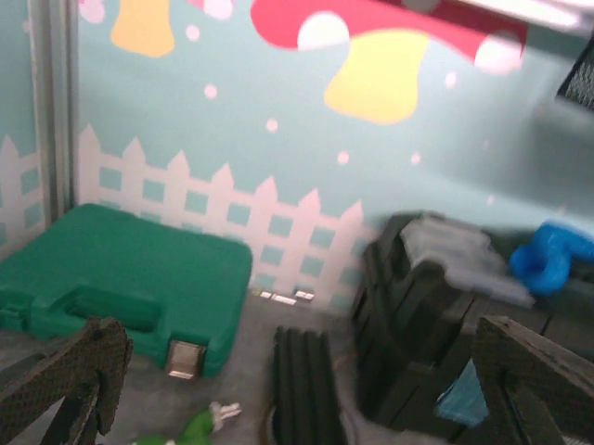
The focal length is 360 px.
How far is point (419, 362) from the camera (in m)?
0.322
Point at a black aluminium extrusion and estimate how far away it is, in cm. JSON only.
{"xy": [306, 398], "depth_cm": 34.7}
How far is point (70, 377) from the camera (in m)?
0.073
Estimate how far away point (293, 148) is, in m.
0.460
